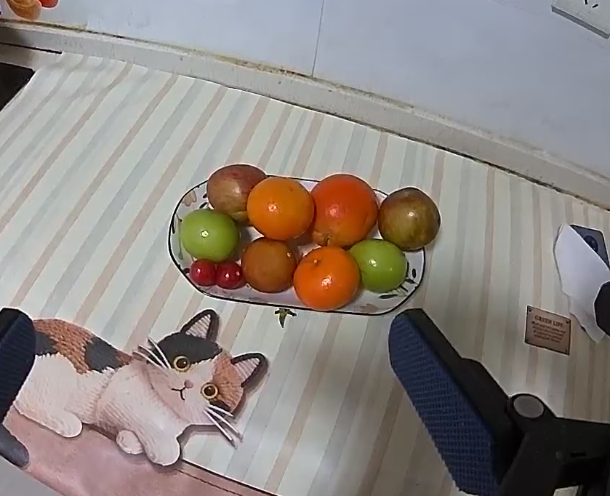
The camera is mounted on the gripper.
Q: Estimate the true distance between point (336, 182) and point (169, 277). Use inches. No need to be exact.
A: ~8 inches
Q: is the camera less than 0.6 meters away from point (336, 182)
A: yes
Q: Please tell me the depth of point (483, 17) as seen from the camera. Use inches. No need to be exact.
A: ~17 inches
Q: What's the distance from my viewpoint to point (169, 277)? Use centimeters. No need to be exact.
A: ~45 centimeters
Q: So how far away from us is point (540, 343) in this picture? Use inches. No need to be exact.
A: ~19 inches
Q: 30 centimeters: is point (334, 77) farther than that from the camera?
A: yes
